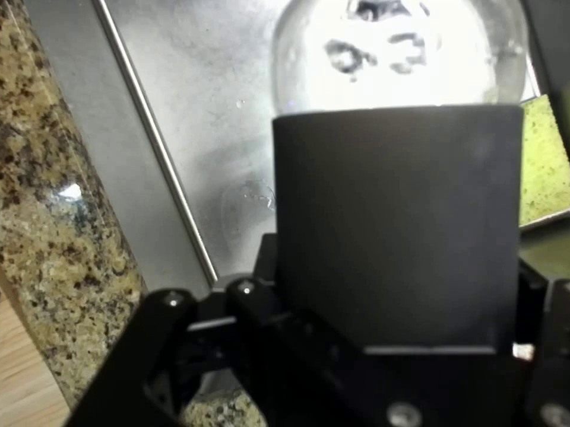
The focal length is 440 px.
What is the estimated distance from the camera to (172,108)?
465 millimetres

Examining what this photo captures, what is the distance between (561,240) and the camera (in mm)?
403

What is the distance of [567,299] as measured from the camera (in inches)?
4.44

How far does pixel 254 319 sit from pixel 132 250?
0.25m

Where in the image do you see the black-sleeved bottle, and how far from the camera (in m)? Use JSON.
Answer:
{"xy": [398, 184], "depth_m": 0.104}

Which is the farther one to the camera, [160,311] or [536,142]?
[536,142]

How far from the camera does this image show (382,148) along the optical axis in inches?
4.08

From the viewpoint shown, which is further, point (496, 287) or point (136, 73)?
point (136, 73)

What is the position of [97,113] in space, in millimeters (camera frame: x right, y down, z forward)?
(-184, -98, 433)

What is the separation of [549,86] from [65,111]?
0.45 m

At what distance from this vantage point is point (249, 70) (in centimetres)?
46.3

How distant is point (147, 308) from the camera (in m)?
0.11

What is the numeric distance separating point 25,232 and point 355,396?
0.32m

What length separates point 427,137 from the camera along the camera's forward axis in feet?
0.34

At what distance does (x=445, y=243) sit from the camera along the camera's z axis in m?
0.11

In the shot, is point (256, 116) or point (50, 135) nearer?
point (50, 135)

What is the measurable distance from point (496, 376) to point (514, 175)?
0.165 ft

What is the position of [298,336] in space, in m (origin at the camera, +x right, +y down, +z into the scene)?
(0.003, 0.026, 0.092)
